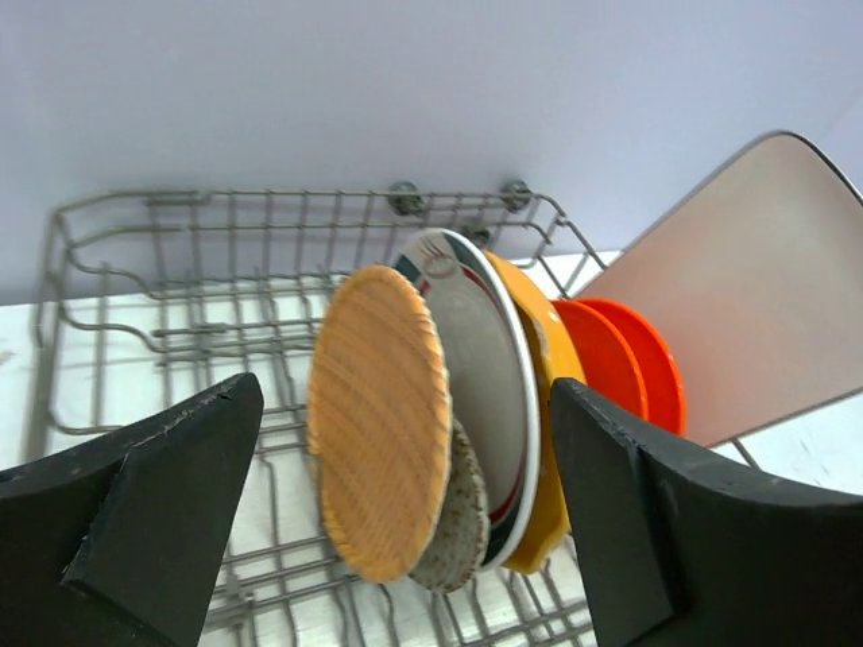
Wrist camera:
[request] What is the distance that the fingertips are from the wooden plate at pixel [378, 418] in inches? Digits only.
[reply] 6
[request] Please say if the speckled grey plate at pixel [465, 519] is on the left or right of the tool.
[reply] right
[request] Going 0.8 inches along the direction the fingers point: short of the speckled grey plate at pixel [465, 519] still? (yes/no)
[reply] no
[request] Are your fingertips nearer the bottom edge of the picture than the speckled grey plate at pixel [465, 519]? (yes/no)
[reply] no
